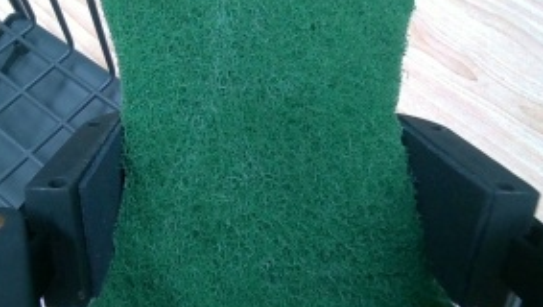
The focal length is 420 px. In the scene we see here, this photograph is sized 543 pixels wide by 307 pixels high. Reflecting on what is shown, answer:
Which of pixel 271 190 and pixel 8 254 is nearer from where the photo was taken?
pixel 8 254

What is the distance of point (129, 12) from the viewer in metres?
0.086

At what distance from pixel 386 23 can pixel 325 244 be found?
49mm

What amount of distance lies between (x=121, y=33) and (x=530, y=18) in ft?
1.002

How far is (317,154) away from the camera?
8.4 centimetres

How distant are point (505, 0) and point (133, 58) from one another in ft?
1.003

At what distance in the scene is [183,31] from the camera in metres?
0.084

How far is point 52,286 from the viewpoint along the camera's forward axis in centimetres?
7.0

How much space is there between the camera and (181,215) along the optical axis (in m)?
0.081

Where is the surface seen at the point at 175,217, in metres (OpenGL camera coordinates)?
(-0.019, -0.013, -0.081)

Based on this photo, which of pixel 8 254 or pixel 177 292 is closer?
pixel 8 254

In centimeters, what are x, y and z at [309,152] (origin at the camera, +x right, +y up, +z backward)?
(0.7, 0.0, -8.4)

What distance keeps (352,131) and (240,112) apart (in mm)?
23

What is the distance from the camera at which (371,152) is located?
3.43 inches

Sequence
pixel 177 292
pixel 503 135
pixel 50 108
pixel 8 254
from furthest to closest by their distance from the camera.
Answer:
pixel 503 135 → pixel 50 108 → pixel 177 292 → pixel 8 254

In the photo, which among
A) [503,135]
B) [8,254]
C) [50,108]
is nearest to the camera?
[8,254]

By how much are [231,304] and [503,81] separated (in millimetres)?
253

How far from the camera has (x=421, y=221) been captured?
3.52 inches

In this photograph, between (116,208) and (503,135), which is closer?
(116,208)

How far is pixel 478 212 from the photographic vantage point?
75mm

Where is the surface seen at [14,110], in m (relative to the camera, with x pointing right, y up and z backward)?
(-0.117, 0.020, -0.177)

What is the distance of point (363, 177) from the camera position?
0.281 feet
